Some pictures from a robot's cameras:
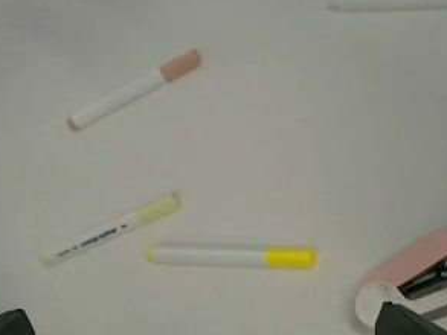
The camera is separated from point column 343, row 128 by 39.4 cm.
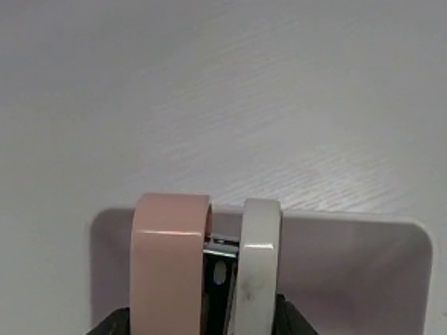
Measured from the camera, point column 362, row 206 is 30.2 cm away.
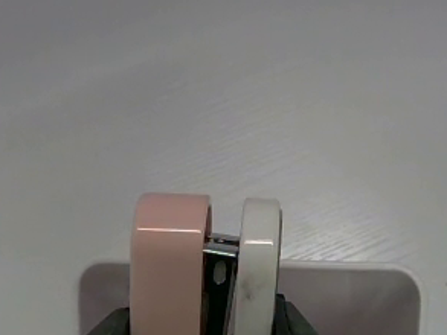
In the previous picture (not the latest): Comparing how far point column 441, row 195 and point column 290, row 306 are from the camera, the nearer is point column 290, row 306.
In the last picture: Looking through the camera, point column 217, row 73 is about 34.8 cm away.
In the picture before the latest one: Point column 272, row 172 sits 30.9 cm from the camera.
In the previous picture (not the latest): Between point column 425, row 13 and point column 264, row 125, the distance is 10.7 cm.
